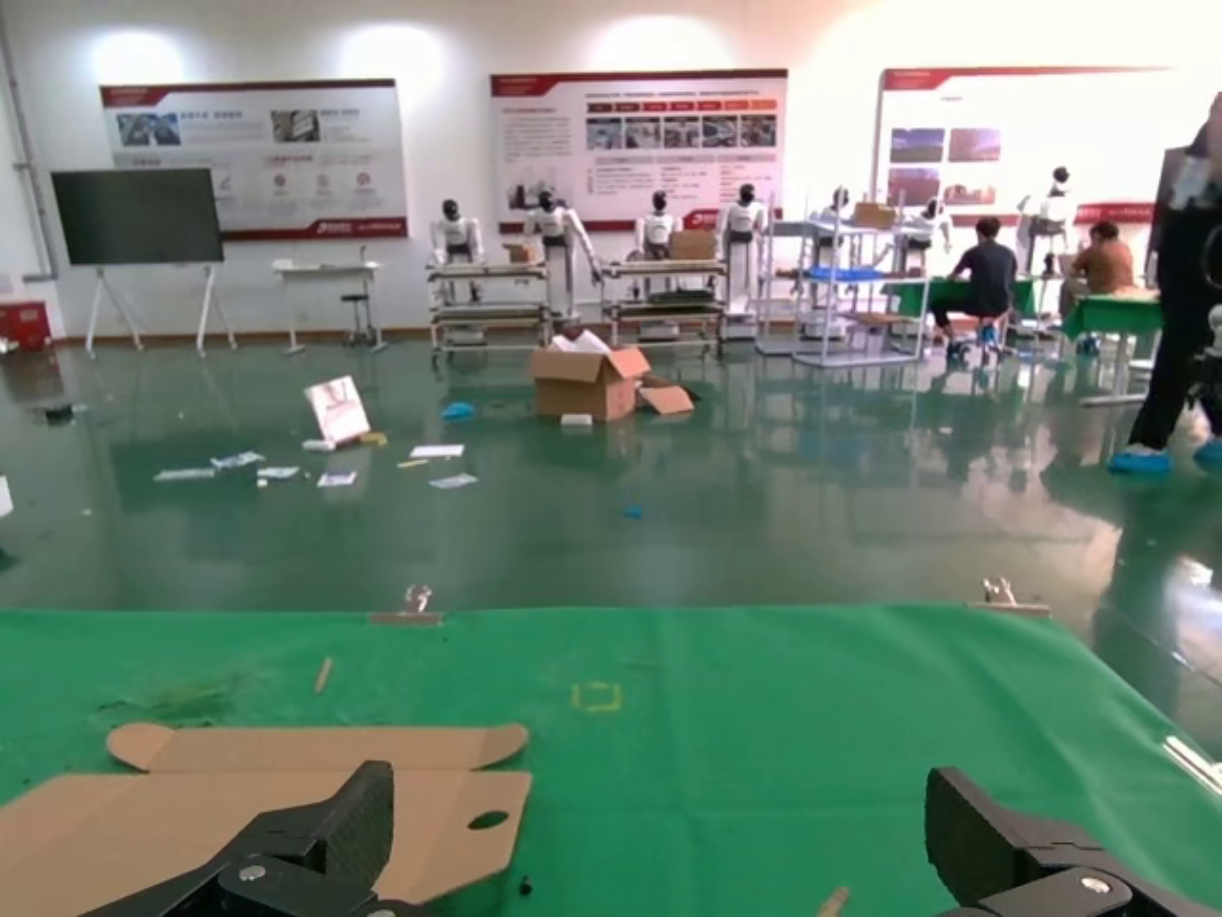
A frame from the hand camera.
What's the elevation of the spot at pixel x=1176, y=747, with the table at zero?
0 millimetres.

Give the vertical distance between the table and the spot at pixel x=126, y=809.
15 millimetres.

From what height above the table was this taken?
364 millimetres.

